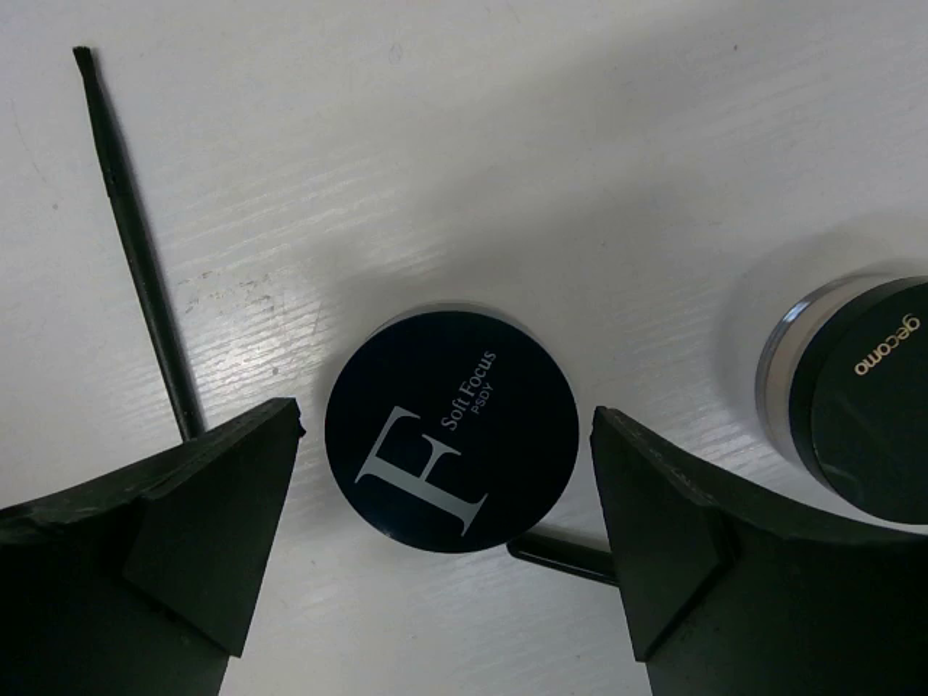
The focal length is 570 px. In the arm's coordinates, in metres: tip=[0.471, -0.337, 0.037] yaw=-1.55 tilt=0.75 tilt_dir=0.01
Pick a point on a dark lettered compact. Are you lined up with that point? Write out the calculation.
Dark lettered compact: at (453, 428)
Going straight down, the gripper lands at: (440, 416)
Gap right in the image ~ 0.004 m
Gap up in the image ~ 0.000 m
Image right, in the arm's axes = (cos(yaw), sin(yaw)) = (cos(-1.55), sin(-1.55)) = (0.021, -1.000)
Image up, in the arm's axes = (-sin(yaw), cos(yaw)) = (1.000, 0.021)
Move = gap right * image right + gap up * image up = 0.004 * (0.021, -1.000) + 0.000 * (1.000, 0.021) = (0.000, -0.004) m
Goal = tip + move = (0.471, -0.337) + (0.000, -0.004) = (0.471, -0.341) m
Distance to move = sqrt(0.000**2 + (-0.004)**2) = 0.004 m
Lined up (within 0.02 m)? 0.004 < 0.02, so yes
